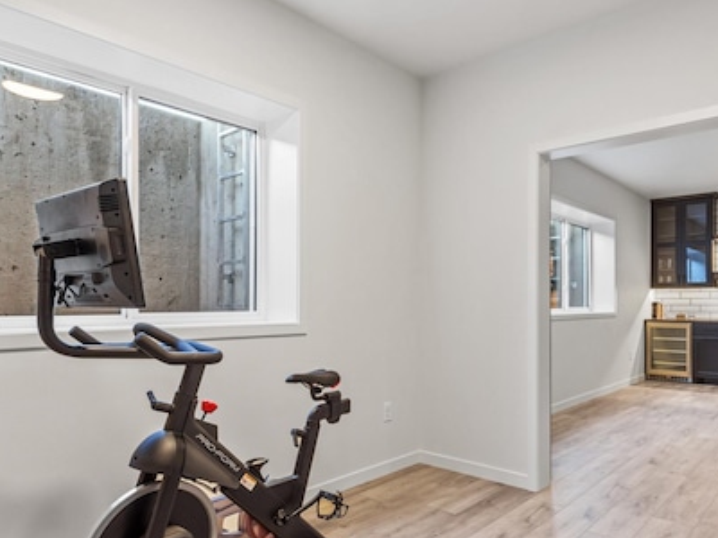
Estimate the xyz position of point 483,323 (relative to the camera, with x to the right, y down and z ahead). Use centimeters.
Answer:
(79, 35, 337)

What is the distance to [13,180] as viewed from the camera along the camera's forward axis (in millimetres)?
2403

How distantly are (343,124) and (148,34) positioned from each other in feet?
3.79

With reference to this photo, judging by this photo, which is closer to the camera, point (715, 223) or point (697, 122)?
point (697, 122)

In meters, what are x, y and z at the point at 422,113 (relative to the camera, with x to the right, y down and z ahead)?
(0.46, -1.08, 3.80)

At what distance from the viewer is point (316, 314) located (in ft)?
10.1

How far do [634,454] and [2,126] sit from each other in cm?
414

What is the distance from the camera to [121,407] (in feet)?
7.57

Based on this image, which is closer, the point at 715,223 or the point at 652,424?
the point at 652,424

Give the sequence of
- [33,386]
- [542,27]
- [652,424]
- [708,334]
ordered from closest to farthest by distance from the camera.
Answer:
[33,386], [542,27], [652,424], [708,334]

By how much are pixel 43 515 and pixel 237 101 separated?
2011mm

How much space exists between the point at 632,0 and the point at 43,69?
2.80 metres

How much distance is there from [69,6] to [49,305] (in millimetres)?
1265

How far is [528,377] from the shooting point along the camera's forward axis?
313 centimetres

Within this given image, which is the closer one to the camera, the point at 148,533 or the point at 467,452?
the point at 148,533

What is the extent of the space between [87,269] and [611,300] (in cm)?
624

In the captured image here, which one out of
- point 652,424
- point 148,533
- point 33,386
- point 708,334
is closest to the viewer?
point 148,533

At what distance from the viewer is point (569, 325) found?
5559mm

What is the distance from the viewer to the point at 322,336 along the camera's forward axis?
3103 millimetres

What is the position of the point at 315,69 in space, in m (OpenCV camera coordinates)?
(-0.23, -1.12, 3.14)

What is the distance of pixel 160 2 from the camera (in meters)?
2.51

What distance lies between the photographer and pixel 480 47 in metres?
3.32

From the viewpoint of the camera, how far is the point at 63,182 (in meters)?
2.53
